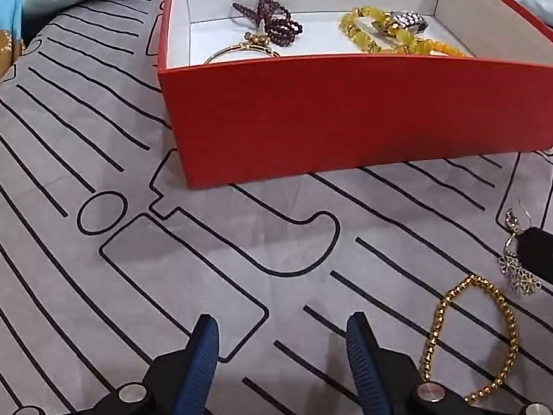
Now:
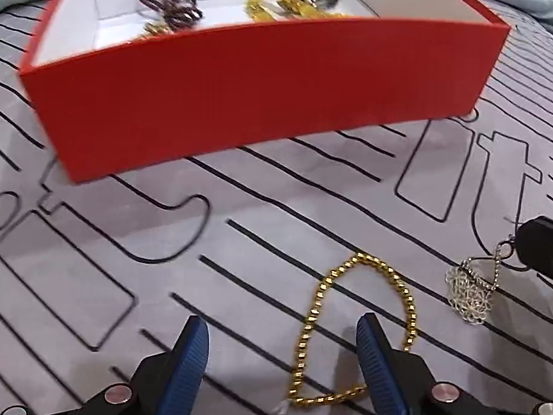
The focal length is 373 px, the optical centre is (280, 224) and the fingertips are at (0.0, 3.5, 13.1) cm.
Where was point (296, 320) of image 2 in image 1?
[421, 335]
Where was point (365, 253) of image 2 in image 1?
[477, 276]
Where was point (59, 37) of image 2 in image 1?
[174, 37]
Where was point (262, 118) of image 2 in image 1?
[374, 141]
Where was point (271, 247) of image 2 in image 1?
[398, 266]
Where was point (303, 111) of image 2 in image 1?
[411, 137]
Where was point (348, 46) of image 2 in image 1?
[454, 81]
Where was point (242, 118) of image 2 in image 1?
[356, 139]
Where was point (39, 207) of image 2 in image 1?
[151, 210]
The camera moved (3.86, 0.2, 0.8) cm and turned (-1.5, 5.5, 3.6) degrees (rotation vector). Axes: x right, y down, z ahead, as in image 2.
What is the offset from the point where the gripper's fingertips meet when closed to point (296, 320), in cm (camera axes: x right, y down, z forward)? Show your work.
Same point in image 1: (421, 335)
Lens distortion: too large to triangulate
Depth ≈ 13.2 cm
Right of the camera = (x - centre x) × depth / focal length = (296 - 280) × 13.2 / 373 = 0.6 cm
Down from the camera = (y - centre y) × depth / focal length = (320 - 224) × 13.2 / 373 = 3.4 cm
From the fingertips = (right, down, depth) - fingertips = (0.6, 3.4, 13.2) - (0.0, 3.5, 13.1) = (0.6, -0.1, 0.1) cm
Is that point where the fingertips would close? yes
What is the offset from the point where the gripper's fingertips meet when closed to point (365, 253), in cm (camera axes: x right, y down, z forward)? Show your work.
Same point in image 1: (477, 276)
Lens distortion: too large to triangulate
Depth ≈ 14.6 cm
Right of the camera = (x - centre x) × depth / focal length = (365 - 280) × 14.6 / 373 = 3.3 cm
Down from the camera = (y - centre y) × depth / focal length = (253 - 224) × 14.6 / 373 = 1.1 cm
From the fingertips = (right, down, depth) - fingertips = (3.3, 1.1, 14.6) - (0.0, 3.5, 13.1) = (3.3, -2.4, 1.5) cm
Is that point where the fingertips would close? no
